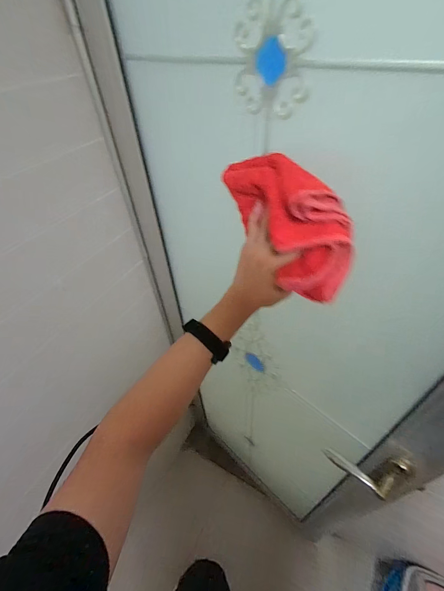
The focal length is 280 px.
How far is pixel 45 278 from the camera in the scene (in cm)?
51.0

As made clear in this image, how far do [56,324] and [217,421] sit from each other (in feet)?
3.60

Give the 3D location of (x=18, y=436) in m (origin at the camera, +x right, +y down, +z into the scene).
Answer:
(-0.409, 0.285, 0.569)

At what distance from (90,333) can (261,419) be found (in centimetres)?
97.1

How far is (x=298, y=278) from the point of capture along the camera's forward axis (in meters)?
0.33

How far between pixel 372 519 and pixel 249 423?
616mm

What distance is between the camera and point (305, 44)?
25.1 centimetres

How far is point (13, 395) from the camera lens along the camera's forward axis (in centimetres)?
53.6

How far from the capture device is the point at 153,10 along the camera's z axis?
40.9 cm

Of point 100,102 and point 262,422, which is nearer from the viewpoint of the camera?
point 100,102

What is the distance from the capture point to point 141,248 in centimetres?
73.6

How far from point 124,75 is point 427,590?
146.8 centimetres

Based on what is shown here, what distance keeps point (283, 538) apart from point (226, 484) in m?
0.33

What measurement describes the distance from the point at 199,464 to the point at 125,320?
1.03m

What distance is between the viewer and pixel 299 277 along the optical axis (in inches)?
12.84

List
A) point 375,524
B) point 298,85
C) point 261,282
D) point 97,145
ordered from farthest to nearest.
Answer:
point 375,524 > point 97,145 > point 261,282 > point 298,85

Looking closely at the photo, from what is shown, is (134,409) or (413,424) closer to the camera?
(134,409)

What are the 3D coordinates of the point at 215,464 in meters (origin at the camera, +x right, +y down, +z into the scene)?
(-0.034, 0.856, 1.428)

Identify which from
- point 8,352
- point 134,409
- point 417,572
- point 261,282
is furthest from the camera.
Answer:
point 417,572

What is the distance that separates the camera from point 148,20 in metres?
0.41

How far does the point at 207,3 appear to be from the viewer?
431 mm

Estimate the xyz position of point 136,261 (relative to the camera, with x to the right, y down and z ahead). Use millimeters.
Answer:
(-224, -89, 738)

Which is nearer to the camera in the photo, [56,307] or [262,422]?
[56,307]
